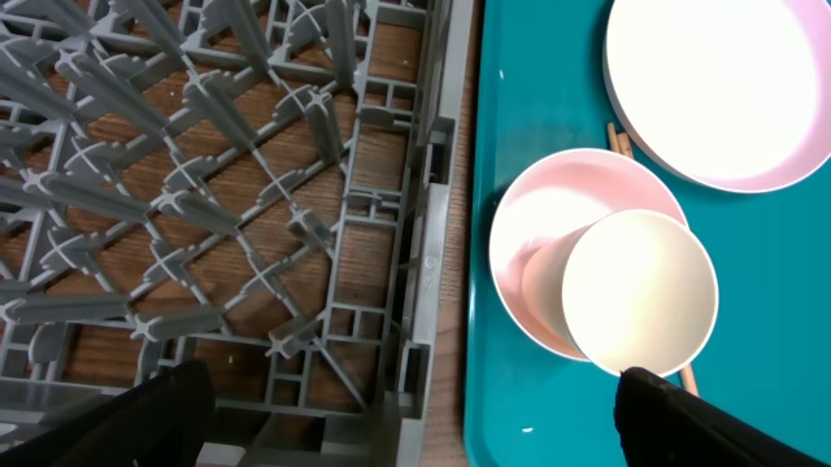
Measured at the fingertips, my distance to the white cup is 16 cm.
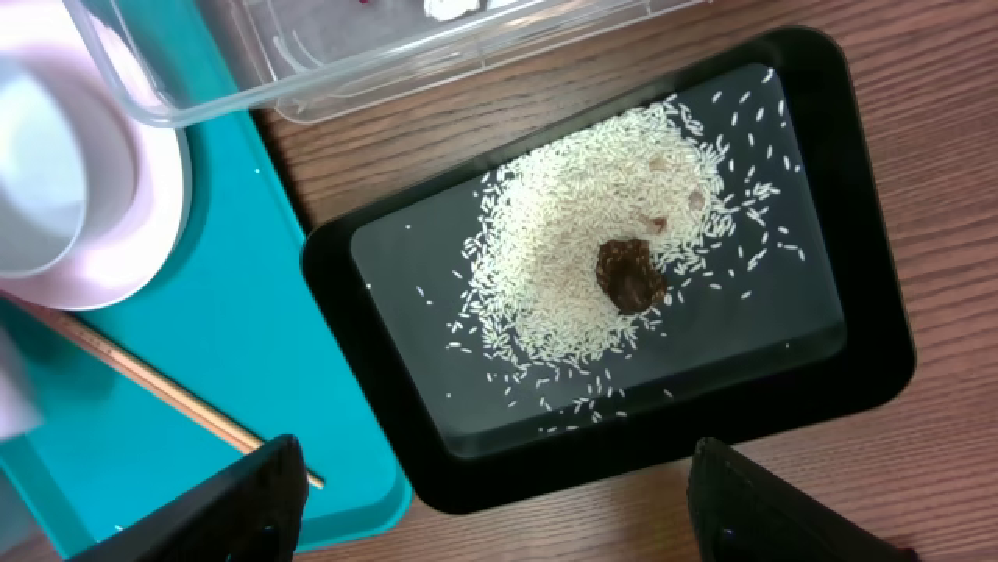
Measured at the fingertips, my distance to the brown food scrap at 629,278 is 20 cm.
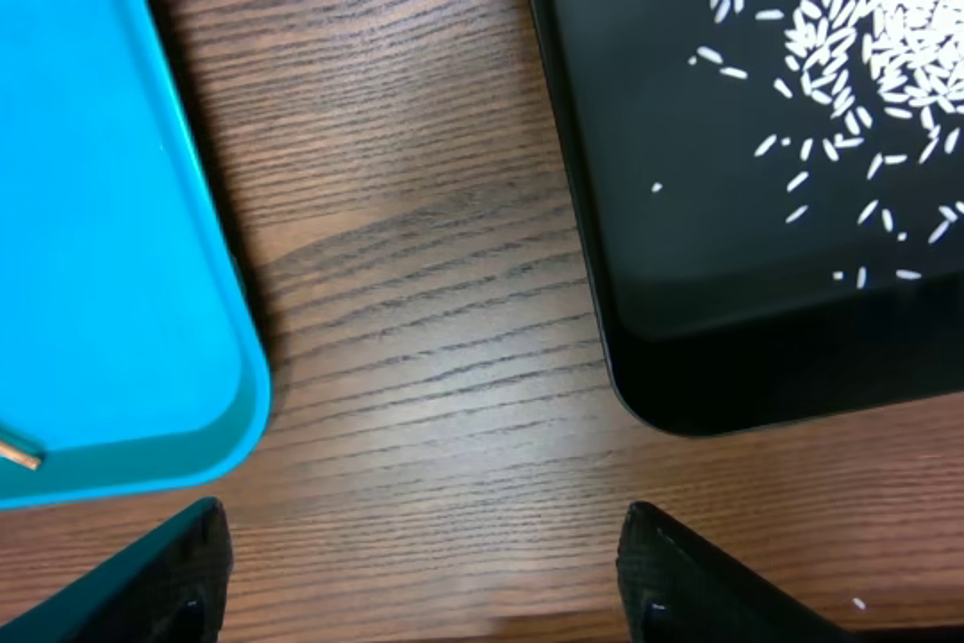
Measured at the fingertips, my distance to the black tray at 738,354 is 12 cm.
